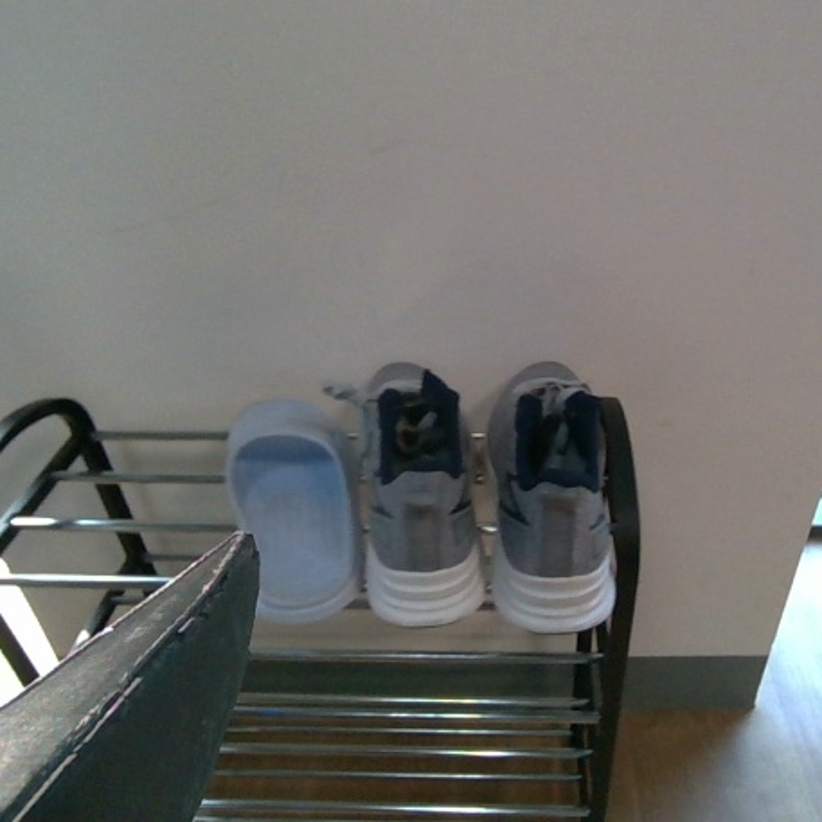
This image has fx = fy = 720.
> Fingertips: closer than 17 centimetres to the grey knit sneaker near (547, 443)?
No.
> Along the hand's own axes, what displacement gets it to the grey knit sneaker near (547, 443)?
2.5 centimetres right, 20.6 centimetres down and 34.0 centimetres forward.
